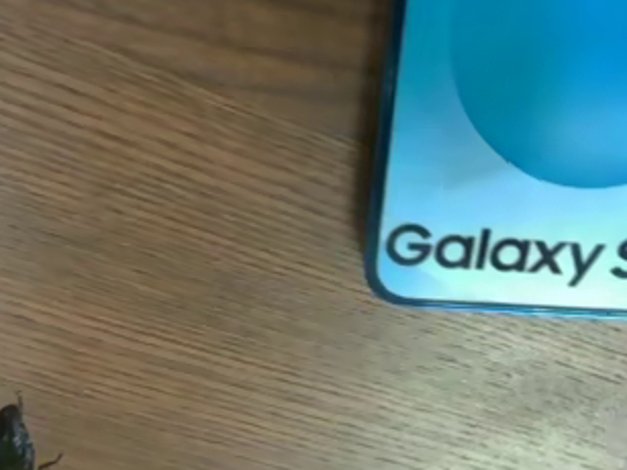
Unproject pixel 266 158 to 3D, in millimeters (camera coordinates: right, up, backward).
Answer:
(-9, 14, -126)

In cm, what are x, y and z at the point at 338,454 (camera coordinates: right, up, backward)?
(0.6, -5.2, -15.8)

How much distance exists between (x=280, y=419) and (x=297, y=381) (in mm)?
12

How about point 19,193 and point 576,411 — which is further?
point 576,411

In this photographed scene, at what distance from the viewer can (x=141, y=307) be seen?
14.0 cm

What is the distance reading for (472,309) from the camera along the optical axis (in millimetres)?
133

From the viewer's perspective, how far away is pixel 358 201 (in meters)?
0.130

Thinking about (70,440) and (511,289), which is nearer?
(511,289)

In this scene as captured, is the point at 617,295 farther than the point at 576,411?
No

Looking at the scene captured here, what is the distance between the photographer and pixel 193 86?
4.74 inches

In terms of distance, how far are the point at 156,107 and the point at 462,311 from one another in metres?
0.074

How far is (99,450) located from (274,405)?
4.3 centimetres

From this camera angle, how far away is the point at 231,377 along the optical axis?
0.148m

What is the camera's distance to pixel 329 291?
5.46 inches

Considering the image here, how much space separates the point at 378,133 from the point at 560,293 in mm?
49

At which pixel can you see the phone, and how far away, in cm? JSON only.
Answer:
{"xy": [611, 68], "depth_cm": 11.0}

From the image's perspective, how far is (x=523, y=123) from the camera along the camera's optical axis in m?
0.114

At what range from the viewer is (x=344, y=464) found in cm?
15.9
